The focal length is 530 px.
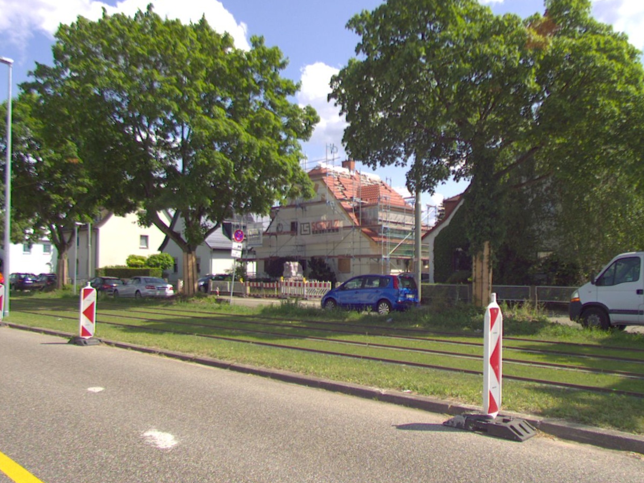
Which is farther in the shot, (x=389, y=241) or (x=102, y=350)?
(x=389, y=241)

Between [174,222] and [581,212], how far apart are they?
42794 millimetres

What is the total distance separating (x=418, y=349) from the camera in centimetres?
1080

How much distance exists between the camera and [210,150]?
2544cm

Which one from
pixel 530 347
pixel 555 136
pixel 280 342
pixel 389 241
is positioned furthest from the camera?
pixel 389 241

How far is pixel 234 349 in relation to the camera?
10846mm

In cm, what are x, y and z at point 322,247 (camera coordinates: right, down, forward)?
(11, 46, 4036)

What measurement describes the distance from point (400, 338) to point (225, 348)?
4131mm

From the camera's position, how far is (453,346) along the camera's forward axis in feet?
36.9

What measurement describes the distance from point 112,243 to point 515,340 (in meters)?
58.5

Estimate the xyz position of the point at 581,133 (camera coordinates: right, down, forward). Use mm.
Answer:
(7639, -3085, 15358)

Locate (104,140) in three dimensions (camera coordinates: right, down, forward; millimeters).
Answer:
(-9627, -4358, 24578)

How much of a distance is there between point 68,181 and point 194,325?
25819mm

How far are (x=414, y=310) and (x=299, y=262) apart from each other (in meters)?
24.7

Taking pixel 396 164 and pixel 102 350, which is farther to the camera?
pixel 396 164

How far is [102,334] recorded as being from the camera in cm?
1331

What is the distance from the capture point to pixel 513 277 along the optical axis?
24140 millimetres

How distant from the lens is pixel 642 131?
1295 centimetres

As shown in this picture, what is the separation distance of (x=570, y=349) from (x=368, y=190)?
104 feet

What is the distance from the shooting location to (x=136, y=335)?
13094 mm

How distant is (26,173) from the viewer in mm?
41103

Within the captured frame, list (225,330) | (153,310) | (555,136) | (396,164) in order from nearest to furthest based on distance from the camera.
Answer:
(225,330), (555,136), (396,164), (153,310)

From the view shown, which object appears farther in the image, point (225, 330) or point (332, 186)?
point (332, 186)
